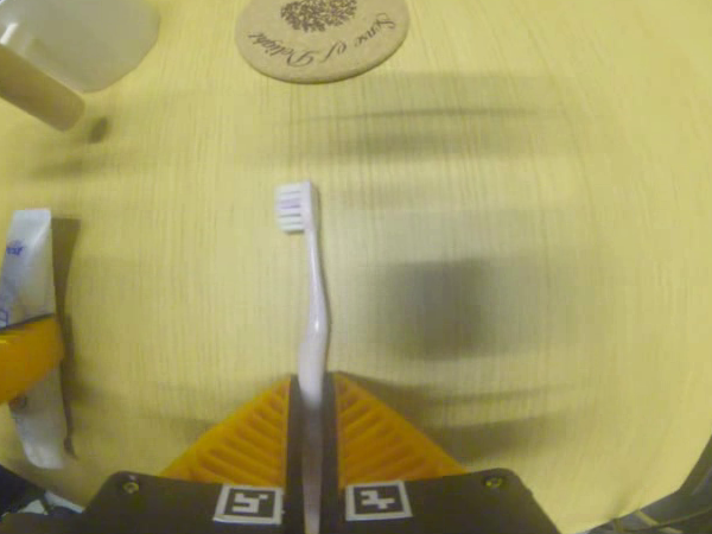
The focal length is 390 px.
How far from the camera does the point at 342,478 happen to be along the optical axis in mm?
86

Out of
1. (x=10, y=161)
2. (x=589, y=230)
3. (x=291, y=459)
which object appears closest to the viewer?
(x=291, y=459)

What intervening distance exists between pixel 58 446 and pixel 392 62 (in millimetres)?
301

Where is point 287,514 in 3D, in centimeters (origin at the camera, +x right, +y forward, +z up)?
(-1.3, 6.7, -6.4)

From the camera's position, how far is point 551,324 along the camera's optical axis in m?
0.15

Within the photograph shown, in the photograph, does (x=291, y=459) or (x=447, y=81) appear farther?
(x=447, y=81)

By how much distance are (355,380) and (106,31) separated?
0.23 m

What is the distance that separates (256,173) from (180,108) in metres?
0.06

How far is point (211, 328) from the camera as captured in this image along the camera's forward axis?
159 mm

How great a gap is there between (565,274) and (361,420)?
4.33 inches

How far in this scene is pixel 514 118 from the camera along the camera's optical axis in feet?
0.52

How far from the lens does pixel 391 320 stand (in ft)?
0.51

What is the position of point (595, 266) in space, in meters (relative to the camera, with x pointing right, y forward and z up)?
(0.111, 0.151, -0.003)

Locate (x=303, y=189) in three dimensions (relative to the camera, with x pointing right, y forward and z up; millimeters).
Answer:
(-22, 154, 36)

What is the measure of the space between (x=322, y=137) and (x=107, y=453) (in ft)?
0.75

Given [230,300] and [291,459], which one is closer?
[291,459]

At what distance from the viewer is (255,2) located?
0.539 ft

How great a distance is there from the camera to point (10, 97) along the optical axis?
92 mm

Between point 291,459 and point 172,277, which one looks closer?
point 291,459

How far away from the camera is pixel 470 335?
15.3 cm

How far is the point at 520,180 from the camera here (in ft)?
0.51

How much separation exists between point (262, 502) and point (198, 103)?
0.630ft

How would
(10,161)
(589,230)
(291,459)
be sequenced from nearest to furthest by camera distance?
(291,459), (589,230), (10,161)
